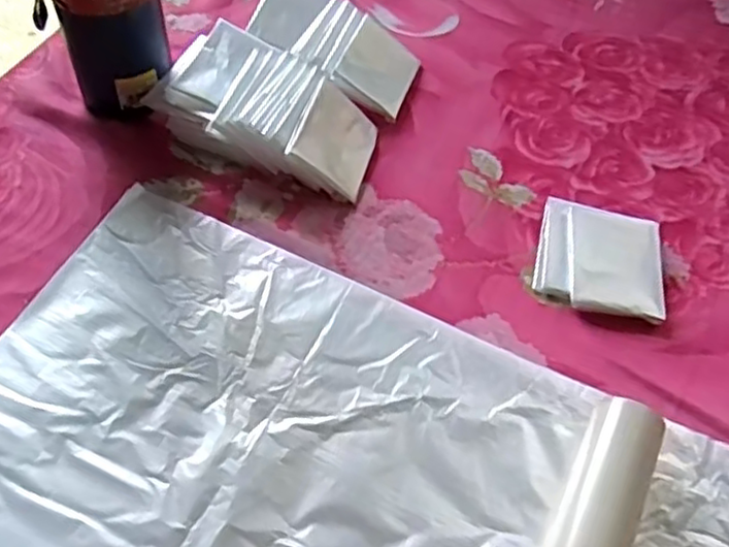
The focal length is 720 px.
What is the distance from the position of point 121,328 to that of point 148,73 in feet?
0.707

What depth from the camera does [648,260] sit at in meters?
0.502

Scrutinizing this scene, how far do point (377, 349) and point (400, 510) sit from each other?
102 millimetres

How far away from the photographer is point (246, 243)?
498 millimetres

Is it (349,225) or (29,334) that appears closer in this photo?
(29,334)

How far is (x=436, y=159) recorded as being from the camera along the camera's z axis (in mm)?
565

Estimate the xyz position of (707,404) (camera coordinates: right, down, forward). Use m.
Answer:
(0.213, 0.081, 0.458)

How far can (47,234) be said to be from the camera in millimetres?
502

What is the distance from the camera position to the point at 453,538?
39.2 centimetres

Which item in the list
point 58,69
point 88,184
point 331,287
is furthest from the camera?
point 58,69

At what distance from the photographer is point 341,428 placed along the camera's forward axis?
1.388ft

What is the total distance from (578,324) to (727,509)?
138 millimetres

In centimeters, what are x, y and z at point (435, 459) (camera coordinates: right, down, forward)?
(4.1, 10.7, 41.6)

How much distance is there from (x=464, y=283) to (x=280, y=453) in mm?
176

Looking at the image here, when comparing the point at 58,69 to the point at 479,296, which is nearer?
the point at 479,296

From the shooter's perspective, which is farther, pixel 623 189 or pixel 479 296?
pixel 623 189

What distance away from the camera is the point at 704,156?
58.8cm

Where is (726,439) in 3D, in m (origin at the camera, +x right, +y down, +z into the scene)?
(0.217, 0.099, 0.443)

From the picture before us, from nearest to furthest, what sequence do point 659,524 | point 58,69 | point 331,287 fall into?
point 659,524 → point 331,287 → point 58,69

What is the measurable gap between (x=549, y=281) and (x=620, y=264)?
0.163 feet

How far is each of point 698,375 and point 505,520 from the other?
170 millimetres

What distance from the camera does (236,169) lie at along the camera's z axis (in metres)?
0.544

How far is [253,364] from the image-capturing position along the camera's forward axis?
1.457 ft
